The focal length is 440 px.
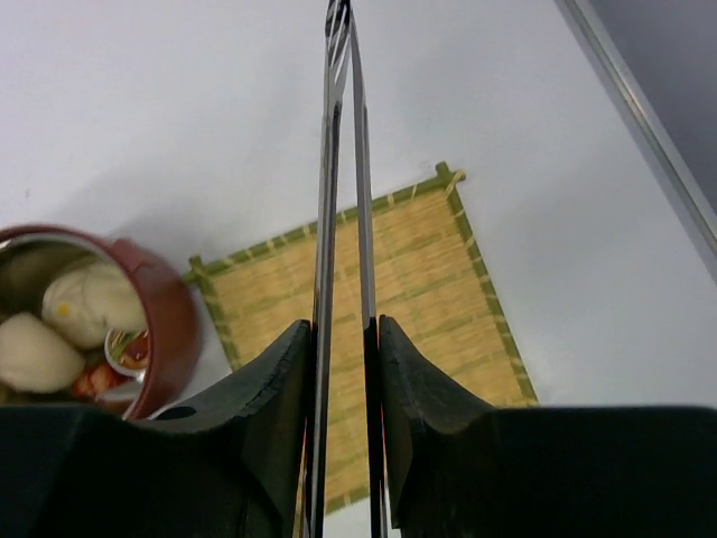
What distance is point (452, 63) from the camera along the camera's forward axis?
354mm

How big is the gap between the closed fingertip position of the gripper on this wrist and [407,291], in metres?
0.201

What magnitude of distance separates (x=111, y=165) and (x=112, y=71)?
0.251 ft

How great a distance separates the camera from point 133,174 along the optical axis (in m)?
0.351

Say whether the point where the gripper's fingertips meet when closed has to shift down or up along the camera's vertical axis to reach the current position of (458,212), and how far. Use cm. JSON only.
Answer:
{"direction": "up", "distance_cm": 6.4}

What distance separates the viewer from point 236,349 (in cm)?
34.0

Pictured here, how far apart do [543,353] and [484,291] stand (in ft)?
0.225

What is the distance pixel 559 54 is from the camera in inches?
13.92

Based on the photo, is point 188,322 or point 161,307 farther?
point 188,322

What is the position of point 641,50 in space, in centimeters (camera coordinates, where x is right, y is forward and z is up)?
(22.4, 35.0, 17.7)

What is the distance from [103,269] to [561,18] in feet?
1.304

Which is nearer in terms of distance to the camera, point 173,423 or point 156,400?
point 173,423

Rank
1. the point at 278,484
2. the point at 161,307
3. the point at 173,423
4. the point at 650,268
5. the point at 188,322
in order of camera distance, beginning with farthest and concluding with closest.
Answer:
the point at 650,268 > the point at 188,322 > the point at 161,307 > the point at 278,484 > the point at 173,423

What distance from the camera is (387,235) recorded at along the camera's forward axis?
1.131 feet

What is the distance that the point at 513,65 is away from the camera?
0.353 meters

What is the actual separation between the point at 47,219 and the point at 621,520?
1.383 ft

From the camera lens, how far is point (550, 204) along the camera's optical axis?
1.148 ft

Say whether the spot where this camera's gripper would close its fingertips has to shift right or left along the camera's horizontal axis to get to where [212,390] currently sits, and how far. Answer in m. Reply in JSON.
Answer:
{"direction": "left", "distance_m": 0.024}

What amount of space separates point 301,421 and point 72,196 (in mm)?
331

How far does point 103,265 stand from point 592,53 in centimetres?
40.5

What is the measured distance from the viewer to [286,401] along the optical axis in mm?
96

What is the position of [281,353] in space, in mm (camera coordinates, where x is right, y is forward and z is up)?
(-20, 110, -20)

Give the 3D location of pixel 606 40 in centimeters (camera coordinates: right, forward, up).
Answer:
(19.9, 35.4, 18.7)

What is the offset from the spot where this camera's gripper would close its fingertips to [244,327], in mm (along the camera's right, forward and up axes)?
(-84, 191, -24)

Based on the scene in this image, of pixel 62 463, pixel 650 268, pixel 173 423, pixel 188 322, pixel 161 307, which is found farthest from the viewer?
pixel 650 268

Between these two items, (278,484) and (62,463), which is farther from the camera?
(278,484)

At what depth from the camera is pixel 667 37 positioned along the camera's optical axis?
12.97 inches
